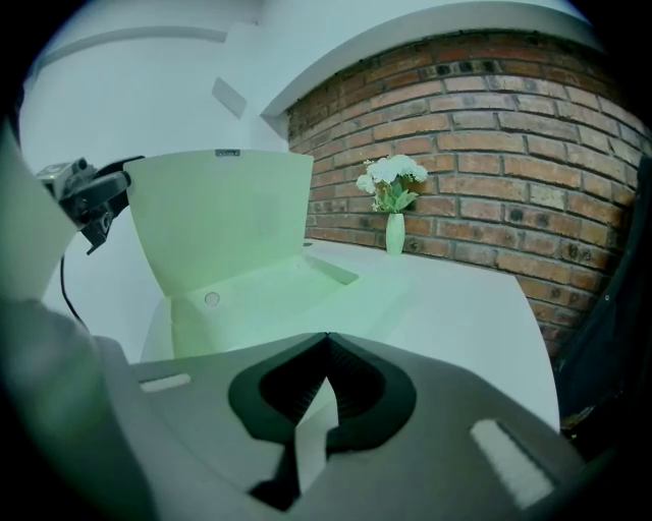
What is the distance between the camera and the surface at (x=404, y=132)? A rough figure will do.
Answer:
0.34m
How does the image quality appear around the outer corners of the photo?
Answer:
The corners are dark, with the heavy vignetting typical of a wide-angle lens.
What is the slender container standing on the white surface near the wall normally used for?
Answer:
It is normally used for holding and displaying flowers.
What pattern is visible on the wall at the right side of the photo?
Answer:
The wall shows rows of reddish-brown bricks separated by mortar lines.
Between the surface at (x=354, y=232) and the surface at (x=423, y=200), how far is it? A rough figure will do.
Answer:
0.27m
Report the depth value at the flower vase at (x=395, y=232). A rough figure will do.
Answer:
0.41m
